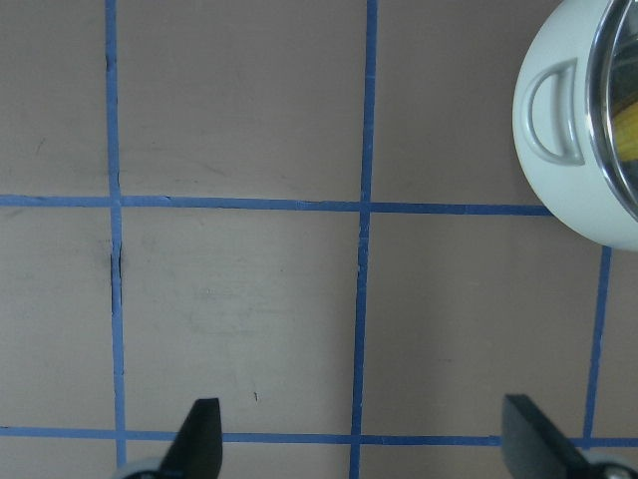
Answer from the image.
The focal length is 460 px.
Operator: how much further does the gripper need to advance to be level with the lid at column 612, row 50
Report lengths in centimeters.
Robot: about 15.9 centimeters
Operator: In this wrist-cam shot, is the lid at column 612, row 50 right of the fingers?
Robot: yes
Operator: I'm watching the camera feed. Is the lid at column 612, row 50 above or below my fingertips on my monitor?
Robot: above
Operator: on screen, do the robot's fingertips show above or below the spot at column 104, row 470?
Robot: above
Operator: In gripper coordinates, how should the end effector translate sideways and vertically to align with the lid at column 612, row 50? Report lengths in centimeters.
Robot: right: 17.9 centimeters, up: 16.7 centimeters
